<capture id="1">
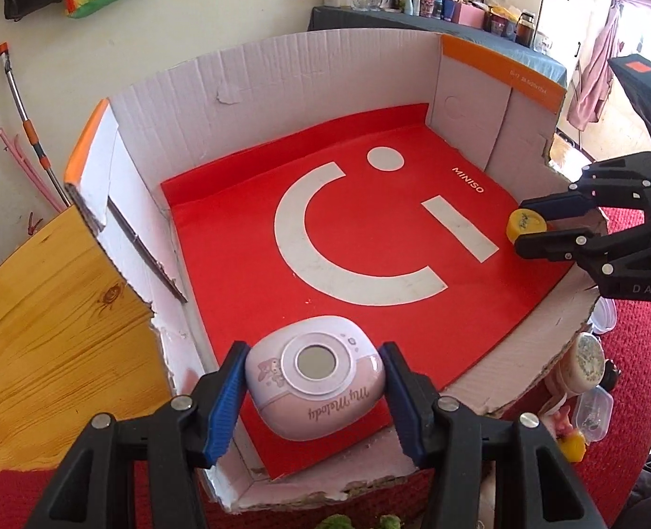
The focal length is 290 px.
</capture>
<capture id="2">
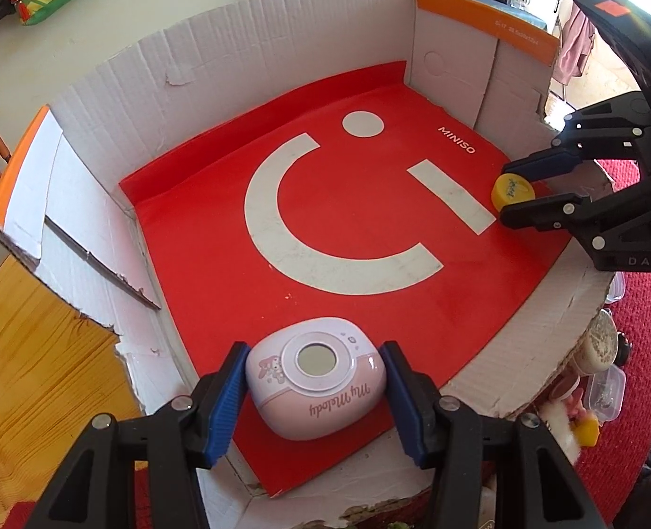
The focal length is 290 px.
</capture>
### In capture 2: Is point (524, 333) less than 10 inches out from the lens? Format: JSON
{"value": true}

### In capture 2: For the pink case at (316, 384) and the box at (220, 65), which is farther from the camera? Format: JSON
{"value": "box"}

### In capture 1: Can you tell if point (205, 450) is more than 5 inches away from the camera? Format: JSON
{"value": false}

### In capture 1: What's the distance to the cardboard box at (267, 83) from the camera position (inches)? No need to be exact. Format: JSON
{"value_in": 7}

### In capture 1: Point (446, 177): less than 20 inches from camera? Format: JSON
{"value": true}

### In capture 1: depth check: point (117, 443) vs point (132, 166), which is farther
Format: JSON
{"value": "point (132, 166)"}

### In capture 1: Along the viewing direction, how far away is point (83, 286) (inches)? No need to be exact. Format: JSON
{"value_in": 7}

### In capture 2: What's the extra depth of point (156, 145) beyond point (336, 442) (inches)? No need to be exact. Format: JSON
{"value_in": 2}

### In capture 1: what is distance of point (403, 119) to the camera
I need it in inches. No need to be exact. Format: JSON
{"value_in": 10}

